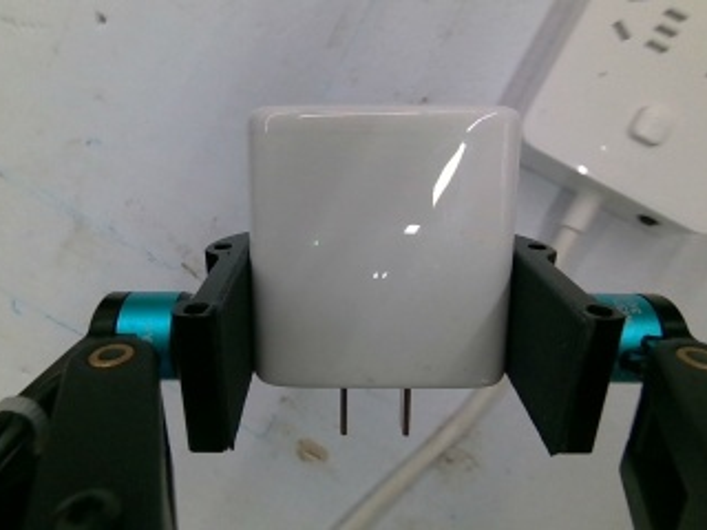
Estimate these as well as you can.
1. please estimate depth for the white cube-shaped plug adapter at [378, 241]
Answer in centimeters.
8.8
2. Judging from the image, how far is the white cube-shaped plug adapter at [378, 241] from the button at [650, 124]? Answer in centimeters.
15.2
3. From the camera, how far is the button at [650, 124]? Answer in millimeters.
184
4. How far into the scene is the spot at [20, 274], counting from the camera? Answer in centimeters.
23.3
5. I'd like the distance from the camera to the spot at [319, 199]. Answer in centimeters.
8.7
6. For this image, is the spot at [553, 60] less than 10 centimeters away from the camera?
no
